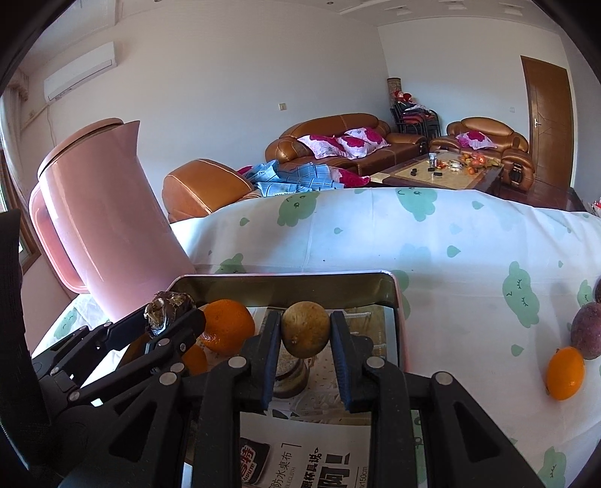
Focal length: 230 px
how far past the brownish round fruit seen at [305, 334] is the orange seen at [225, 325], depth-wise -> 0.057 meters
how far past the point at [132, 178] is the point at [374, 83], depth-wise -> 2.809 meters
how far past the point at [212, 376] is the point at [212, 151], depth-wise -> 1.996 meters
Range to the point at [251, 188]? -> 1.090 meters
Looking at this photo, what's the depth of the point at [274, 152]? -> 2.287 meters
Depth reading at the point at [474, 154]? -> 1.437 meters
Find the real distance, not the image one, between the point at [132, 178] and the point at [274, 152]. -> 2.364 meters
